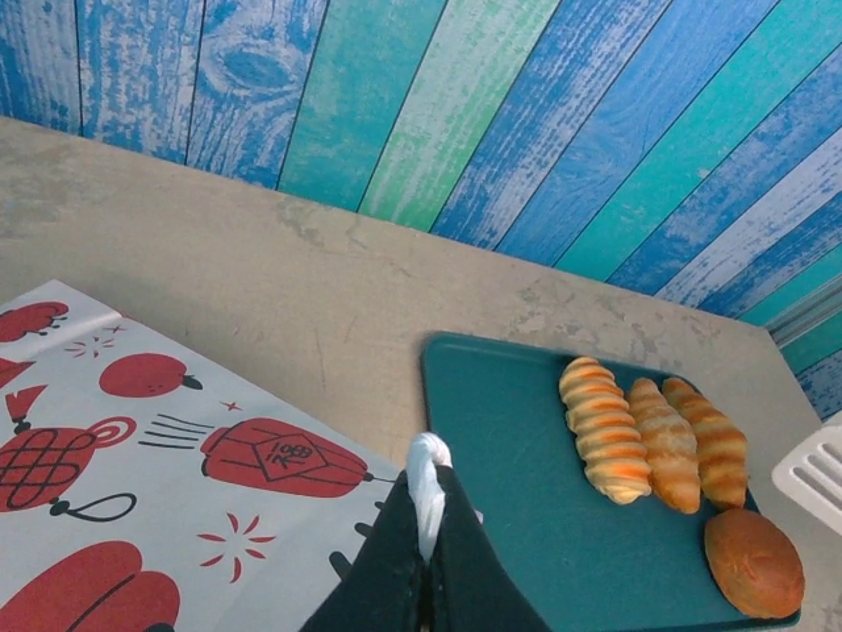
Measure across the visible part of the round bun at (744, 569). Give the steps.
True size ≈ 7.8 cm
Edge pixels: (718, 583), (792, 545)
Apparent size = sqrt((792 - 718)^2 + (583 - 545)^2) = 83 px
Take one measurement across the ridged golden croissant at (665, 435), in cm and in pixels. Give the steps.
True size ≈ 13.7 cm
Edge pixels: (649, 380), (688, 512)
Apparent size = sqrt((688 - 649)^2 + (512 - 380)^2) = 138 px
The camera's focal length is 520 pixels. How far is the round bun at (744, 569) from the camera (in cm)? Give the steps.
Distance = focal length * true size / apparent size = 520 * 7.8 / 83 = 48.9 cm
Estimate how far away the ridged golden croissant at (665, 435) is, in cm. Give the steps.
Distance = focal length * true size / apparent size = 520 * 13.7 / 138 = 51.6 cm
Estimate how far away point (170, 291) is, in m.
0.425
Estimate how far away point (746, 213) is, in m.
0.671
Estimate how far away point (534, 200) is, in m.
0.623
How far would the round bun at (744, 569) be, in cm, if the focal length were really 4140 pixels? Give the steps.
Distance = focal length * true size / apparent size = 4140 * 7.8 / 83 = 389.1 cm
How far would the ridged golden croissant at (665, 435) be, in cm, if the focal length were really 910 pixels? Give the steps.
Distance = focal length * true size / apparent size = 910 * 13.7 / 138 = 90.3 cm
